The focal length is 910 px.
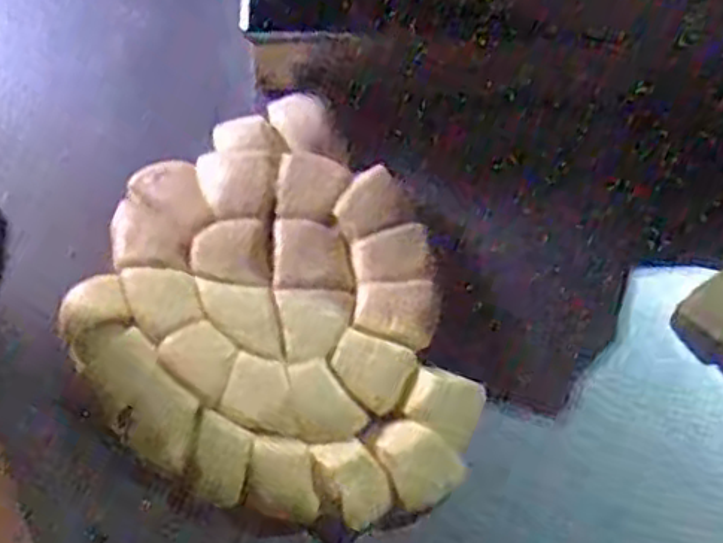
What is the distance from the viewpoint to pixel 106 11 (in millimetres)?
595

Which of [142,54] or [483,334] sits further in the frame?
[142,54]

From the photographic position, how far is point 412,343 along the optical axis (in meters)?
0.52

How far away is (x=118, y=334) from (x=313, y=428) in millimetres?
123

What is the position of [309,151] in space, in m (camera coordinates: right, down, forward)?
(-0.032, -0.072, 0.557)

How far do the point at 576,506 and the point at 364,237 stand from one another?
19.3cm

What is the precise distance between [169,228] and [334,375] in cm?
13.2

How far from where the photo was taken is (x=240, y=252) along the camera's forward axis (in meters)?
0.53

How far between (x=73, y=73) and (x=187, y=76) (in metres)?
0.09

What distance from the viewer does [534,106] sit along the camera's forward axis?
57.3cm

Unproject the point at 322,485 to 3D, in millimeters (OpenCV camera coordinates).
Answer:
(-21, 117, 493)

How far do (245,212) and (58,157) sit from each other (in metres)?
0.17

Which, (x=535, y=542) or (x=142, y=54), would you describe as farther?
(x=142, y=54)

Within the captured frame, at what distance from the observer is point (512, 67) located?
1.776 ft

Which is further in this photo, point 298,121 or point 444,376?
point 298,121

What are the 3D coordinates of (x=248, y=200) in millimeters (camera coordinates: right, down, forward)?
(-67, -42, 540)

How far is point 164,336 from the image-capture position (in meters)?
0.51

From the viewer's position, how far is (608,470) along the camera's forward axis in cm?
52.6

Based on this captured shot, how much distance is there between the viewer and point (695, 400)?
0.54m

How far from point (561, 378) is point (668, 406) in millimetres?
64

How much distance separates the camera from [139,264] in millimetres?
528
